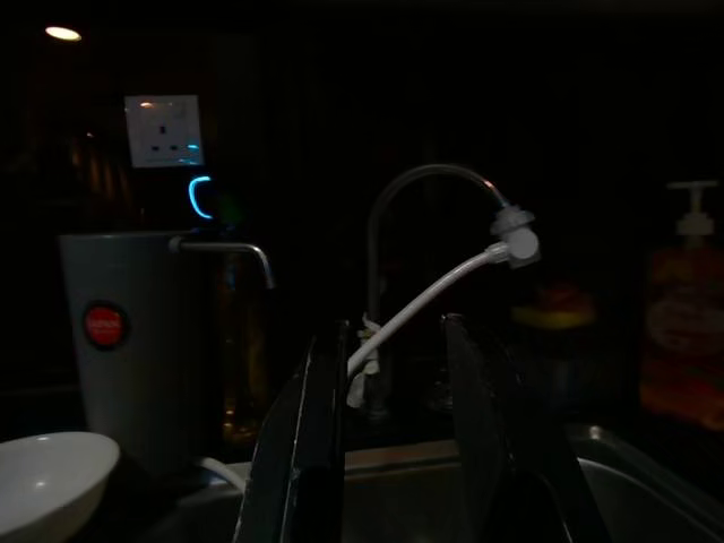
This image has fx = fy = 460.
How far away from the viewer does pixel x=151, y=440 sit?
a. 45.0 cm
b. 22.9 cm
a.
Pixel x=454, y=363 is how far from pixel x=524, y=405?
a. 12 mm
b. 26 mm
b.
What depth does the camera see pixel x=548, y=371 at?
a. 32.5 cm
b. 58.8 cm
b.
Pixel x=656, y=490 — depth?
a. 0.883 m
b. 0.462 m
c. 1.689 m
b.
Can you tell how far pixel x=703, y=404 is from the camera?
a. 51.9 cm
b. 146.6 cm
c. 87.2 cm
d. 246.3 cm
a.
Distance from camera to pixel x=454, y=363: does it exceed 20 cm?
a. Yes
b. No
b.
